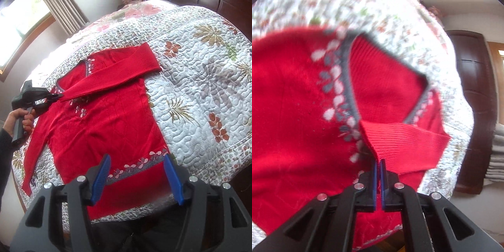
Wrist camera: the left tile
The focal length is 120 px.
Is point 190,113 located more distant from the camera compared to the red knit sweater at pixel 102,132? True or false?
False.
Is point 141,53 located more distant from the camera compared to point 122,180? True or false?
True.
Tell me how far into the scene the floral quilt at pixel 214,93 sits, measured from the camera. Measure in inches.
11.2 inches.
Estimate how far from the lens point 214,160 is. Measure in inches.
10.6 inches.
